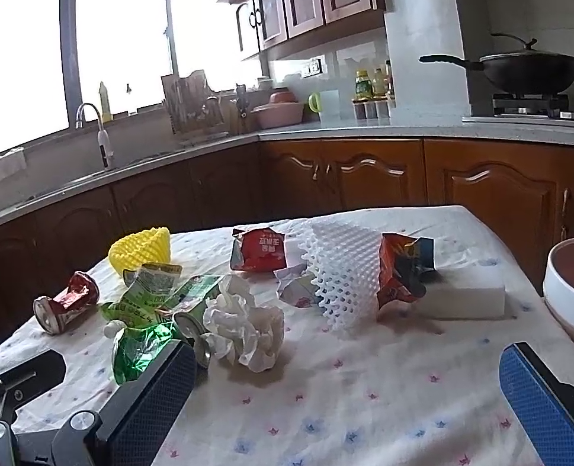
Find the depth of the orange wrapper located at x=400, y=273. (Unit: millimetres) approximately 293 millimetres
I'd like the distance from the camera to the point at x=139, y=157. (Unit: millimetres) approximately 1795 millimetres
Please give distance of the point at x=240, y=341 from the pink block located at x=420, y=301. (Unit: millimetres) I don't see any pink block in this image.
